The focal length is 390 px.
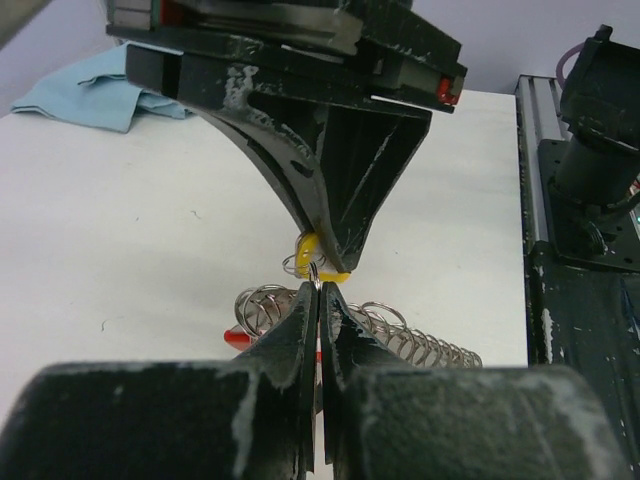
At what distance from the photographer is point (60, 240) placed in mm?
366

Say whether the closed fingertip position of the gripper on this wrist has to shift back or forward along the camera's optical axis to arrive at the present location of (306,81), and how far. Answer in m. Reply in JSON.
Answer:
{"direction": "back", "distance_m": 0.054}

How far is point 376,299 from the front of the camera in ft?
1.010

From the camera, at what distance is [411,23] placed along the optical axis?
0.101m

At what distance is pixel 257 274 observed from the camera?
1.083 feet

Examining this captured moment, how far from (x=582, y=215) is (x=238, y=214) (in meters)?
0.323

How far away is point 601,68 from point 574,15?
0.343m

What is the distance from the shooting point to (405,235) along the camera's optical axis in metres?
0.360

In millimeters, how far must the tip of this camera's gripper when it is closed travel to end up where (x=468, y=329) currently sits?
181

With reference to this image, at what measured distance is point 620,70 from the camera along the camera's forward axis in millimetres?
281

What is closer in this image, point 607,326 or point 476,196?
point 607,326

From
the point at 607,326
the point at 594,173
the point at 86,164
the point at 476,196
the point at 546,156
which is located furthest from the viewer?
the point at 86,164

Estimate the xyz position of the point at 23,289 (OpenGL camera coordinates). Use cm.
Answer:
(-25.5, -4.2, -32.4)

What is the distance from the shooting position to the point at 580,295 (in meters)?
0.302

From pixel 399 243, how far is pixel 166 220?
0.226 meters

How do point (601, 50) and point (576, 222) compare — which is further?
point (576, 222)

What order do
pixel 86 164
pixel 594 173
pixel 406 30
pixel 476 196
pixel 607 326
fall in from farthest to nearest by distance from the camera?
pixel 86 164
pixel 476 196
pixel 594 173
pixel 607 326
pixel 406 30

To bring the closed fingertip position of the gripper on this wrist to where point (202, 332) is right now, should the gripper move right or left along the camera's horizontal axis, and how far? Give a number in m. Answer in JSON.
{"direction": "left", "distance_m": 0.090}

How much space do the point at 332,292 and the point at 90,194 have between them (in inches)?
15.44

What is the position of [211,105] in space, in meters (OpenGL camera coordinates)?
(-0.025, 0.030, -0.086)

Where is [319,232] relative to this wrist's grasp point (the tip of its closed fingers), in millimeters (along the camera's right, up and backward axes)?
(0, 22, -11)

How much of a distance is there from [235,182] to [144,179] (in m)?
0.106

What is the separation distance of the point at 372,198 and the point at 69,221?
1.146 feet

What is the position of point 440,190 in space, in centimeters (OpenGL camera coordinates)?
(11.9, 5.1, -40.7)

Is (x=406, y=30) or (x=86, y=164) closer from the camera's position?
(x=406, y=30)

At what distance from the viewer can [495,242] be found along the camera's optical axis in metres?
0.351

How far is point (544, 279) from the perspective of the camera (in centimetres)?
31.5
